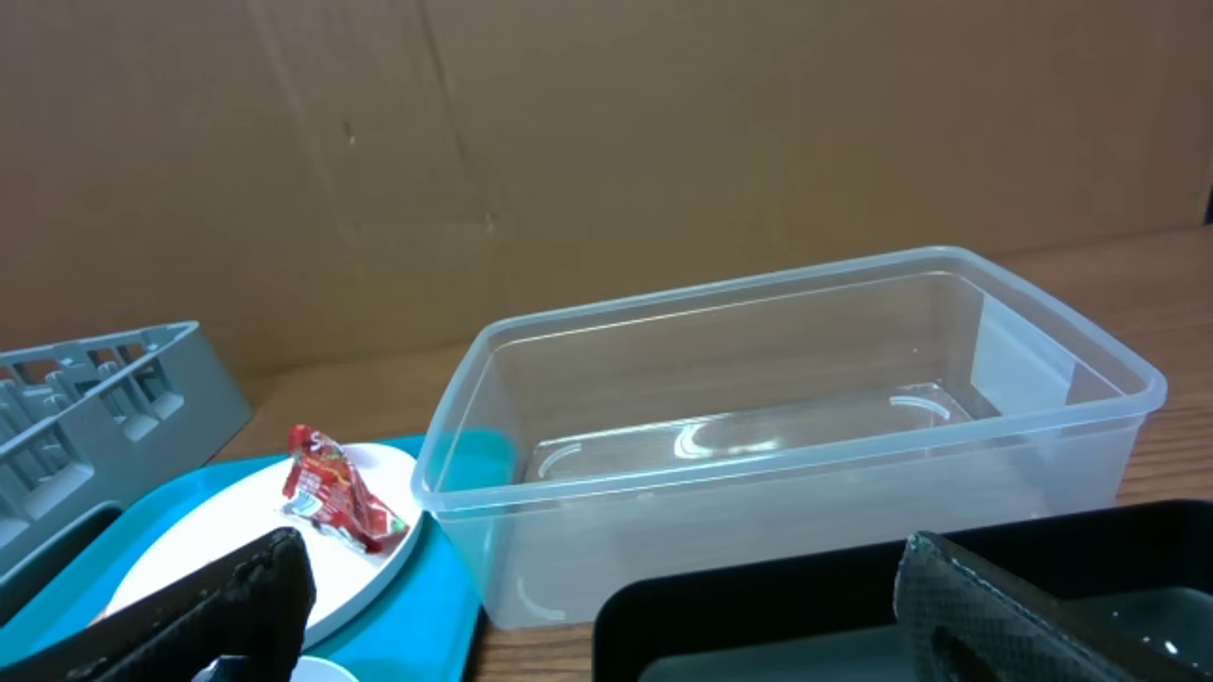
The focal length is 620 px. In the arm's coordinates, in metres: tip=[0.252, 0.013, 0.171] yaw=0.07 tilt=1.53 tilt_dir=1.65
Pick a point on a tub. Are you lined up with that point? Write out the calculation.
Tub: at (796, 455)
Where the gripper would land if lowered vertically: below the picture
Error right in the picture ≈ 0.063 m
Error up in the picture ≈ 0.142 m
Picture right, in the arm's axes = (cos(yaw), sin(yaw)) = (cos(0.07), sin(0.07)) = (0.998, 0.070)
Picture up, in the arm's axes = (-sin(yaw), cos(yaw)) = (-0.070, 0.998)
Move = error right × picture right + error up × picture up = 0.063 × (0.998, 0.070) + 0.142 × (-0.070, 0.998) = (0.053, 0.146) m
Target = tip + move = (0.252, 0.013) + (0.053, 0.146) = (0.305, 0.159) m
Distance to move = √(0.053² + 0.146²) = 0.155 m
Lined up (within 0.02 m)? 0.155 ≥ 0.02, so no
